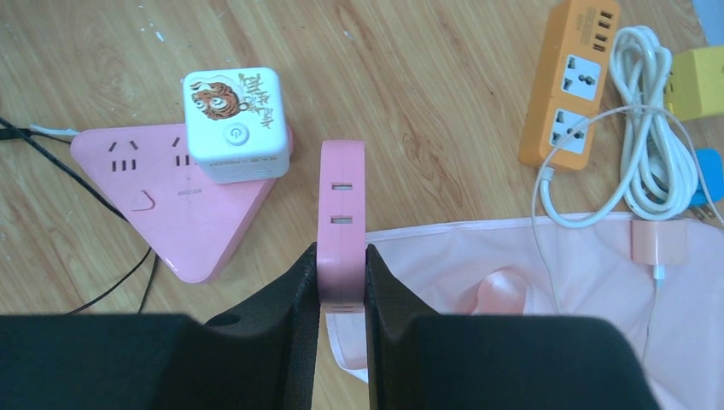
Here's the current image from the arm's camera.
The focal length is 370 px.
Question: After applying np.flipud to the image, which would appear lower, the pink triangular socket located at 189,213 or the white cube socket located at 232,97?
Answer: the white cube socket

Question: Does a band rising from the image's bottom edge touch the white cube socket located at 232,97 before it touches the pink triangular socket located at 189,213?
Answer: no

